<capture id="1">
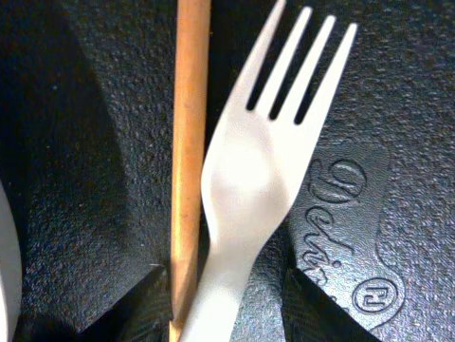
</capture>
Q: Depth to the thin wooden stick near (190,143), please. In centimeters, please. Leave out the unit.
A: 7.8
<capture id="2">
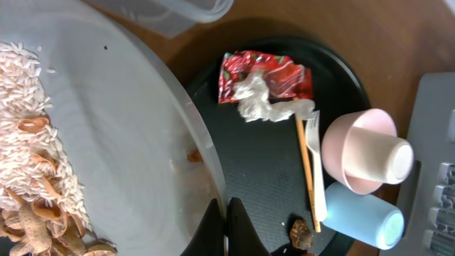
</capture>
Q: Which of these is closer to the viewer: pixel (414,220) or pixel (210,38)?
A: pixel (210,38)
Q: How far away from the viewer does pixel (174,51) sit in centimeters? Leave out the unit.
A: 23.4
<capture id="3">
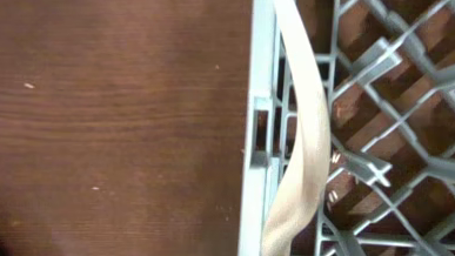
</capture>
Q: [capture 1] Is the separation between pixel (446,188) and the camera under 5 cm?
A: No.
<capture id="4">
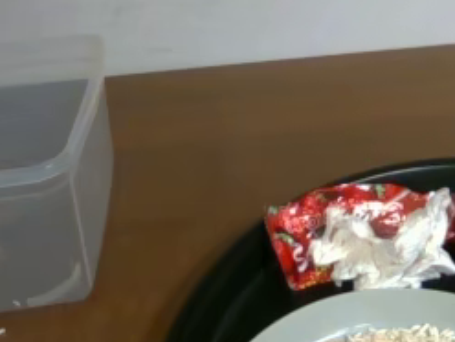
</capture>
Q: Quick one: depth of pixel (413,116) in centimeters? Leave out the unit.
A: 50.3
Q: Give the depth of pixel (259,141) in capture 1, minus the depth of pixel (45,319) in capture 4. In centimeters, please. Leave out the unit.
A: -27.0
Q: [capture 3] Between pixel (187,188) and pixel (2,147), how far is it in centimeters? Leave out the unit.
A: 13.8
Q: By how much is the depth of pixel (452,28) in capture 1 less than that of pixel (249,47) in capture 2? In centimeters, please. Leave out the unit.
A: 18.3
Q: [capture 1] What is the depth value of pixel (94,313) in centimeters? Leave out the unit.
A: 9.9
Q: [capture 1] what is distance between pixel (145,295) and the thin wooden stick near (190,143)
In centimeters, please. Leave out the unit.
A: 3.8
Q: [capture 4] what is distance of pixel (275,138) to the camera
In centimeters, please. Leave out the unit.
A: 49.7
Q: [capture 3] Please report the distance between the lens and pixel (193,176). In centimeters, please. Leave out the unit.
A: 27.3
